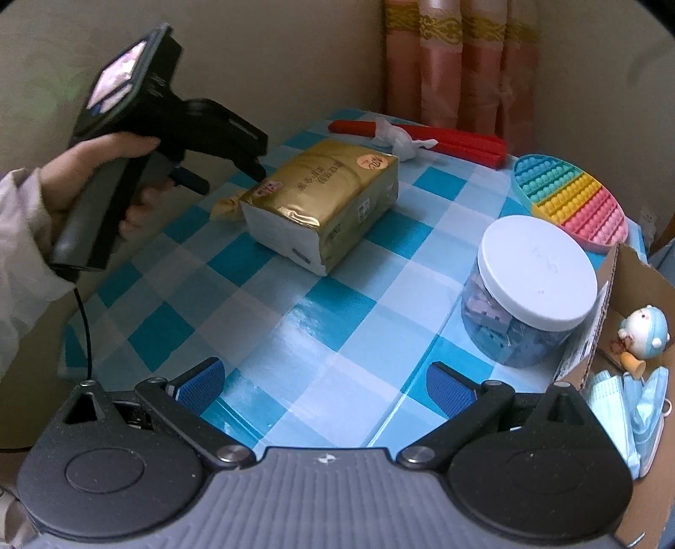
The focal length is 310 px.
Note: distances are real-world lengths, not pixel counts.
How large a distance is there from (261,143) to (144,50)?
12.9 cm

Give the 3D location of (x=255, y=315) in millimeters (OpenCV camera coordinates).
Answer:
(-61, 21, 264)

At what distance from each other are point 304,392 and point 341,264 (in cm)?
12.5

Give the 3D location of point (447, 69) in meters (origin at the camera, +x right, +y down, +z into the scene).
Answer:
(0.207, -0.377, 0.411)

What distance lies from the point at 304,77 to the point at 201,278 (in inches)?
13.96

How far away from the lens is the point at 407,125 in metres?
0.429

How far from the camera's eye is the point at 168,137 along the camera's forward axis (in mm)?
192

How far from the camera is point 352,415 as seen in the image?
0.205 metres

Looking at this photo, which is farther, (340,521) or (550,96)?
(550,96)

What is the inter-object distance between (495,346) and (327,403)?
0.435 ft

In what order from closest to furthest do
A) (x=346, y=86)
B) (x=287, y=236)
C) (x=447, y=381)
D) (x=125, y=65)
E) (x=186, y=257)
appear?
(x=447, y=381)
(x=125, y=65)
(x=287, y=236)
(x=186, y=257)
(x=346, y=86)

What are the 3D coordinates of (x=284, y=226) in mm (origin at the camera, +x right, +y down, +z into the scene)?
(-35, -53, 257)

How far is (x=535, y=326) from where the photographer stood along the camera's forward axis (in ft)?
0.546

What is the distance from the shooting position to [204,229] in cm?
34.4

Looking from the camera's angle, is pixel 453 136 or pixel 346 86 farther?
pixel 346 86

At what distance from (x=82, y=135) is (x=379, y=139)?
14.78 inches

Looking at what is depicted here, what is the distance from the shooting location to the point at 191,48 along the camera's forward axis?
0.833ft

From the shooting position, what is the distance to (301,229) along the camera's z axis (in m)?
0.247

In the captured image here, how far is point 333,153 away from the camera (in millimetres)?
301

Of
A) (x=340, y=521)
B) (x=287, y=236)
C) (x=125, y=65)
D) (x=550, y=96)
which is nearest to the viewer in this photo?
(x=340, y=521)

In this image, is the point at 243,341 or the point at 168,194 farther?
the point at 168,194

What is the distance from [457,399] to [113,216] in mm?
219

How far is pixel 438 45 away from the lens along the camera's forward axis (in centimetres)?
37.9
